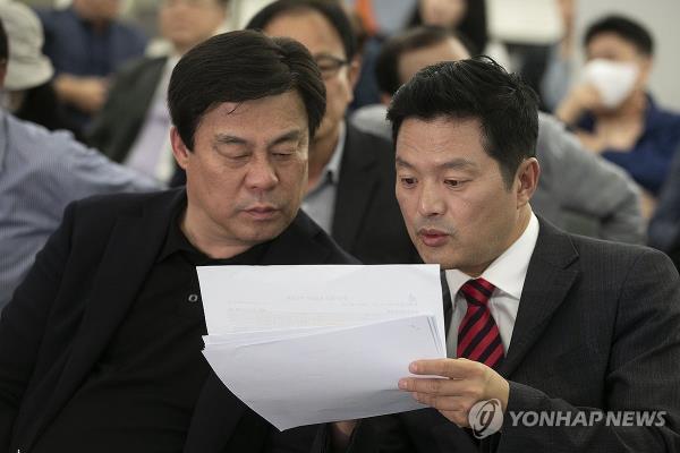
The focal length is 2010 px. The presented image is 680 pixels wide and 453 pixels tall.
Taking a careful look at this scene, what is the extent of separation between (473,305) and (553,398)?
39 cm

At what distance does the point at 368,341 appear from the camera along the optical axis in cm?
324

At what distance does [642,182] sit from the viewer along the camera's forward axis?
8633 millimetres

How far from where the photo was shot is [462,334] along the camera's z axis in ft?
13.1

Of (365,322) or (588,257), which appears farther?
(588,257)

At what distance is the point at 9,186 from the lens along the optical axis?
561 centimetres

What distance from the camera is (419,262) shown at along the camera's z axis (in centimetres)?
499

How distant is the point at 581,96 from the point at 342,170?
3498 mm

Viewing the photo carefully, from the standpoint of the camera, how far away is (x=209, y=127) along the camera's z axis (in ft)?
14.3

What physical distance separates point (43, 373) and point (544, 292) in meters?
1.25

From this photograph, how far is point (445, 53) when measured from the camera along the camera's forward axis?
22.7 feet

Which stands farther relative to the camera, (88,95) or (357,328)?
(88,95)

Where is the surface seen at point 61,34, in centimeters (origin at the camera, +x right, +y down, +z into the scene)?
(-146, -101, 1056)

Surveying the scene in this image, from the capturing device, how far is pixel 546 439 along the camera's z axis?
3.50 meters

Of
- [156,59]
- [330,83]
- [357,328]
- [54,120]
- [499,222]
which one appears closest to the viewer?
[357,328]

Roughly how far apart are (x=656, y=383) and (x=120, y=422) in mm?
1210

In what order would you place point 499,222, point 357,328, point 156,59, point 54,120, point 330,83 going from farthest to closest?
point 156,59 > point 54,120 > point 330,83 > point 499,222 > point 357,328

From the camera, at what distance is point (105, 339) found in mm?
4402

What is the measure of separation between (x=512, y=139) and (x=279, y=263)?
0.81m

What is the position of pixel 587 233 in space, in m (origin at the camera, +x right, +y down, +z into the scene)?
(0.75, 0.02, 6.11)

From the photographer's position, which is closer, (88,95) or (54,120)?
(54,120)

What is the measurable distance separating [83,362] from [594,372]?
1.19m

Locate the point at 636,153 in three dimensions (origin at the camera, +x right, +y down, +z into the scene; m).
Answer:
(1.28, -0.32, 8.70)
